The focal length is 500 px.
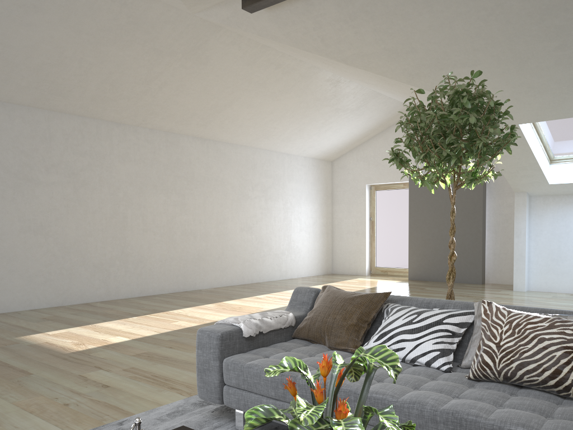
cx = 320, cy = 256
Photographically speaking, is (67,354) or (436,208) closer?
(67,354)

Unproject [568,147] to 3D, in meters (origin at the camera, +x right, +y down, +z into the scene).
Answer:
(3.80, -1.67, 7.64)

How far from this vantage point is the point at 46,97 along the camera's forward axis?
667cm

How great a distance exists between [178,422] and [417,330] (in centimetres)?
142

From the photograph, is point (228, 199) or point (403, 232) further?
point (403, 232)

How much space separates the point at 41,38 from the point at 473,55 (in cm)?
491

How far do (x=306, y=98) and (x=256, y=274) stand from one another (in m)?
3.65

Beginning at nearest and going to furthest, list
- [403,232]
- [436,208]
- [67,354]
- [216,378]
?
1. [216,378]
2. [67,354]
3. [436,208]
4. [403,232]

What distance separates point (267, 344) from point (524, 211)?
22.8 feet

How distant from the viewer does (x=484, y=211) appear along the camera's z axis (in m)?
9.77

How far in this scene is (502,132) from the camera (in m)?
3.03

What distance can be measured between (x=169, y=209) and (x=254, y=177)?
7.21 ft

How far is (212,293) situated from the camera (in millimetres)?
8525

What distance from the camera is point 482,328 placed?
7.40 ft

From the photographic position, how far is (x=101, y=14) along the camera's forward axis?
5586 mm

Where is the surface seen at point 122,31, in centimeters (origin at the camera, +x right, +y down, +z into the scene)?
(-237, -268, 594)

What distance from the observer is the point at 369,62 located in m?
6.13

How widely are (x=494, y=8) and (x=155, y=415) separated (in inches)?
187

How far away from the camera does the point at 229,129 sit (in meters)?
9.07

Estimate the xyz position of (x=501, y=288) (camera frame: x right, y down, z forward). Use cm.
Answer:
(333, 59, 916)

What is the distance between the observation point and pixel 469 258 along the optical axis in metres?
9.90

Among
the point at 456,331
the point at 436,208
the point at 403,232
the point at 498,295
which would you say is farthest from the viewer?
the point at 403,232

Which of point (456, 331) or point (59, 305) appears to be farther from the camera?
point (59, 305)
